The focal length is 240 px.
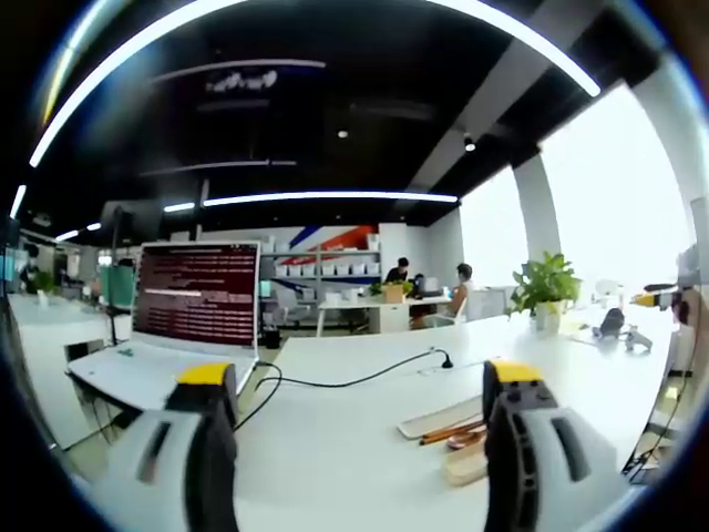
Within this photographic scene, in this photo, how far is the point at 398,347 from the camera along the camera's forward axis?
905 mm

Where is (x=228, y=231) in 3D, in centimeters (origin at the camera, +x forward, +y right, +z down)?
(499.8, -324.5, -77.8)

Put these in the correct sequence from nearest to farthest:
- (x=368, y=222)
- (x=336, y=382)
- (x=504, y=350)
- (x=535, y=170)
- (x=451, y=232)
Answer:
(x=336, y=382)
(x=504, y=350)
(x=535, y=170)
(x=451, y=232)
(x=368, y=222)

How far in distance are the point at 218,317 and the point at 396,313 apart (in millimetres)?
2781

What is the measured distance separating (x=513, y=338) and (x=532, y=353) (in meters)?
0.227

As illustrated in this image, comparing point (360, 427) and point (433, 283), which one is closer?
point (360, 427)

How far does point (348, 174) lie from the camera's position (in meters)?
3.746

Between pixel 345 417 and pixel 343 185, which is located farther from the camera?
pixel 343 185

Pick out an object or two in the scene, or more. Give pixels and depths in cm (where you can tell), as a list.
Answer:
- black cable (355, 382)
- open laptop (188, 306): 38.3 cm
- pale cutlery case (441, 418): 34.5 cm

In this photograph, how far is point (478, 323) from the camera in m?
1.220

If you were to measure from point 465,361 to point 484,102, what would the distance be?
241.3 centimetres

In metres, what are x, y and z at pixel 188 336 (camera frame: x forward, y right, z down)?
(0.363, -0.355, 0.152)

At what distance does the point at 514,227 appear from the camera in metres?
2.859

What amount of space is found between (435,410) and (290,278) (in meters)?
4.945

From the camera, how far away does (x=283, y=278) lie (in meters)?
5.001

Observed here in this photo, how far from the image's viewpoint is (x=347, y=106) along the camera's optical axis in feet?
7.031

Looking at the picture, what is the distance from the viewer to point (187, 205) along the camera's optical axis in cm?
328.6

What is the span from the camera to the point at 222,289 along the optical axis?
413 mm
